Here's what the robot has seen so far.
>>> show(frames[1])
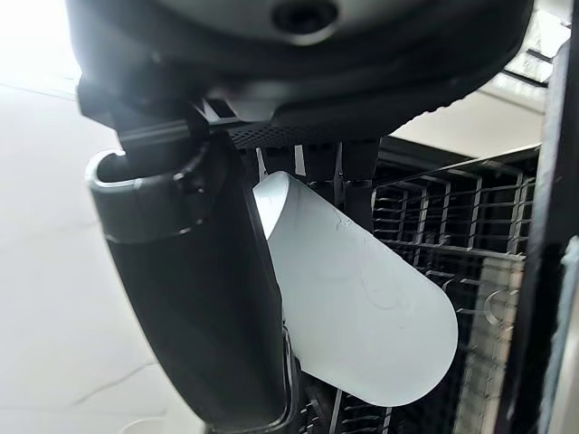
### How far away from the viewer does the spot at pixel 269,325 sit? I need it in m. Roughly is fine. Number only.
0.07

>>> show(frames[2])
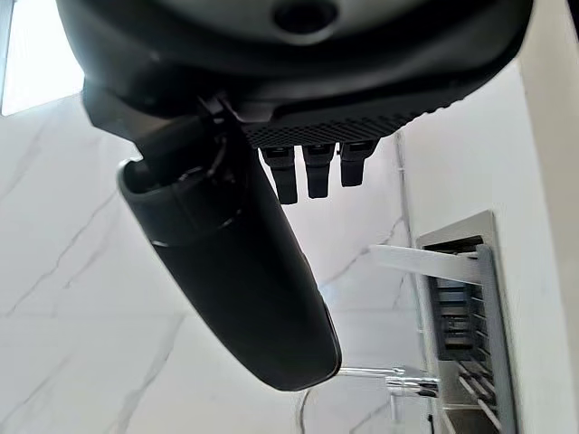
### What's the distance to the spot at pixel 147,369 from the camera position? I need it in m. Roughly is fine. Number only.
0.79

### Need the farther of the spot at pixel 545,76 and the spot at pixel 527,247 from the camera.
spot at pixel 527,247

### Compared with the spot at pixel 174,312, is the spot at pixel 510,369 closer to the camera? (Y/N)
Y

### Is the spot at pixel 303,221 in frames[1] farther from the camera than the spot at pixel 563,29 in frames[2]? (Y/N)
N

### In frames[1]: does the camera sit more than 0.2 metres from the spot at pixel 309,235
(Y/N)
N

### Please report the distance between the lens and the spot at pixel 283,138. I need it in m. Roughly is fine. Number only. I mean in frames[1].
0.10

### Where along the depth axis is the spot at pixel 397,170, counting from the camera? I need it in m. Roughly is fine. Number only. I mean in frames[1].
0.39

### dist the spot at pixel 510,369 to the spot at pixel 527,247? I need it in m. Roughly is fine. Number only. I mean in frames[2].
0.11

